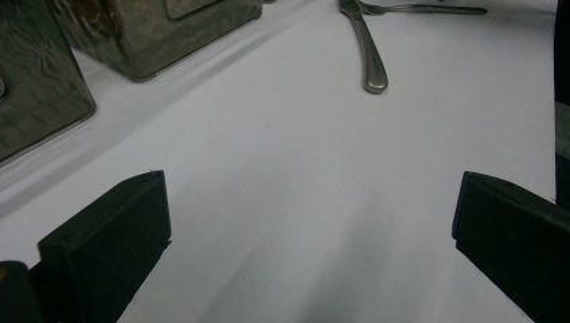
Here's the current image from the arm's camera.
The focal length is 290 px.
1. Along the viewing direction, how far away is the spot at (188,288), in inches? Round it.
5 inches.
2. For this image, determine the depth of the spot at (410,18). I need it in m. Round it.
0.31 meters.
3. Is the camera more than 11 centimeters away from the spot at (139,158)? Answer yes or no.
Yes.
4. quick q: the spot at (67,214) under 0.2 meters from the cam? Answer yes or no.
Yes.
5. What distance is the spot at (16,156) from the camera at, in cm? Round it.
15 centimeters.
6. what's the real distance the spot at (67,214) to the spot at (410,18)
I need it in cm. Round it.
35 centimeters.
